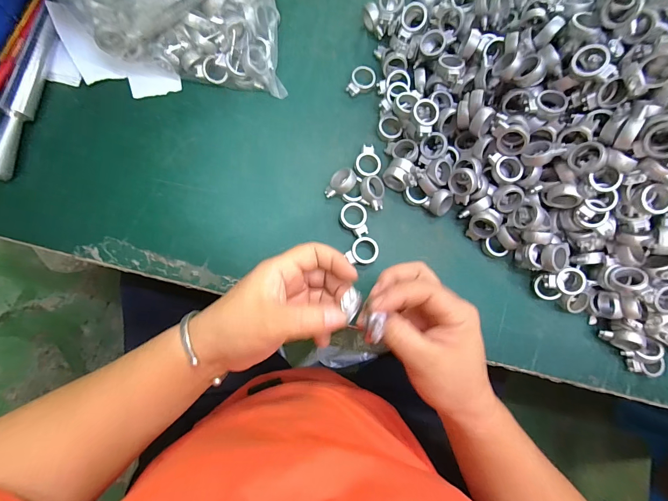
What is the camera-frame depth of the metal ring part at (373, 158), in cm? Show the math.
Opposite edges: (366, 145), (366, 176)
Real span across the line of sight ≈ 3.2 cm
Span in pixels = 176 - 145 = 31 px
Focal length ≈ 330 px
Depth = focal length * real span / span in pixels = 330 * 3.2 / 31 = 34.1 cm
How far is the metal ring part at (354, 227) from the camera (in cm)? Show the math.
Opposite edges: (356, 202), (356, 236)
Real span across the line of sight ≈ 3.4 cm
Span in pixels = 236 - 202 = 34 px
Depth = focal length * real span / span in pixels = 330 * 3.4 / 34 = 33.0 cm
